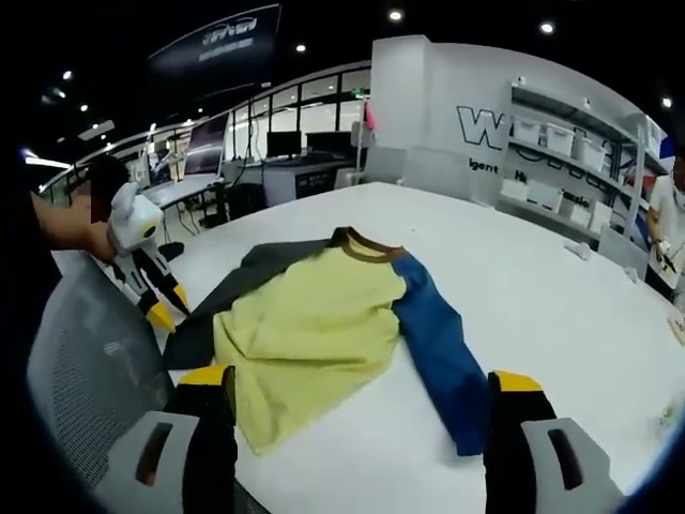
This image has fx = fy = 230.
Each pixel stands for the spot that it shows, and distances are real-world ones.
The distance from point 226,342 to point 265,121 is 5767 millimeters.
Measured from the camera, the farther of point 226,342 and point 265,121 is point 265,121.
distance from point 332,399 to the garment near 321,321 is roughly 104 millimeters
From where the picture was taken, the garment near 321,321 is about 273 millimeters away.
Given point 371,284 and point 302,303, the farther one from the lens is point 371,284.
The estimated depth of point 199,216 from the camera is 3102 millimeters.
